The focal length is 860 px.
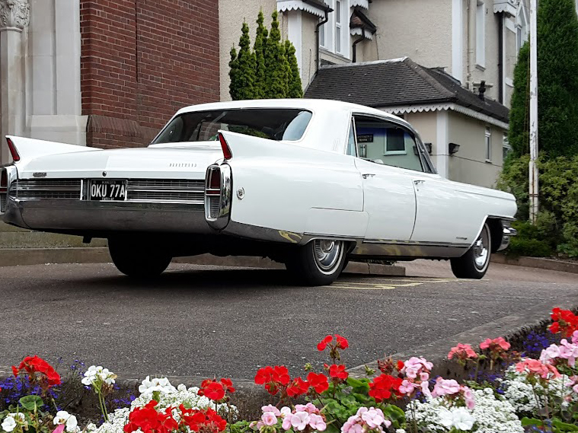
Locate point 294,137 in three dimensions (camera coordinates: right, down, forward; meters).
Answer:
(0.04, -0.63, 6.87)

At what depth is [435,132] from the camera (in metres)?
25.0

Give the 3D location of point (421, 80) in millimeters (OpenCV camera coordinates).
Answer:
(3908, -4023, 25572)

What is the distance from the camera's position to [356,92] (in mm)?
25080

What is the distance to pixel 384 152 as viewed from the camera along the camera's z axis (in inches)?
300

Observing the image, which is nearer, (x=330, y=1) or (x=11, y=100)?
(x=11, y=100)

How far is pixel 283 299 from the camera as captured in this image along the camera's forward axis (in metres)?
6.05

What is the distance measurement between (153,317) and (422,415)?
3092 mm

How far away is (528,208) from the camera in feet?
63.6

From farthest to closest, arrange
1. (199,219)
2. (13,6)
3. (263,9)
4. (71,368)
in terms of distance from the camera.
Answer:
1. (263,9)
2. (13,6)
3. (199,219)
4. (71,368)

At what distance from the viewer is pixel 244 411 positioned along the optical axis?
273 centimetres

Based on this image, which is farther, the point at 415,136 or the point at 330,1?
the point at 330,1

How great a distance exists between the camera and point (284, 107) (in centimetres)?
724

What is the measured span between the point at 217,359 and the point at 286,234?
235 cm

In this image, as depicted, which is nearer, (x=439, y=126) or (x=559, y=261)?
(x=559, y=261)

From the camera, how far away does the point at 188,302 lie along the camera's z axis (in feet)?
19.6

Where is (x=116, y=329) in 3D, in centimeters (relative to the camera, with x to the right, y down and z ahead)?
(-95, 63, 475)

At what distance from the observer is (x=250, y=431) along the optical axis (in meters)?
2.35

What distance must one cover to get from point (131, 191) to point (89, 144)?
6.47m

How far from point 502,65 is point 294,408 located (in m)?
30.8

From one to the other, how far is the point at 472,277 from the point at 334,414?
715cm

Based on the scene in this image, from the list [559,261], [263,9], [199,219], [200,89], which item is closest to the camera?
[199,219]

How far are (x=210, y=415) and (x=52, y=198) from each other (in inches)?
176
